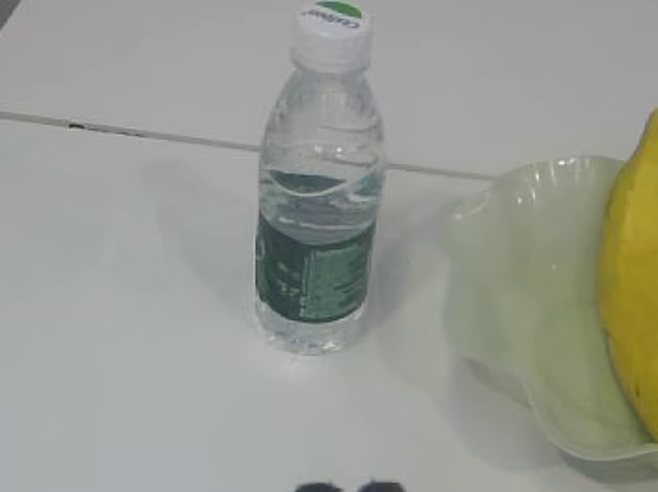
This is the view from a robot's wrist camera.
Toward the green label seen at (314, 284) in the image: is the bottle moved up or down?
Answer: down
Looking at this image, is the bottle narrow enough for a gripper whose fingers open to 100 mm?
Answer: yes
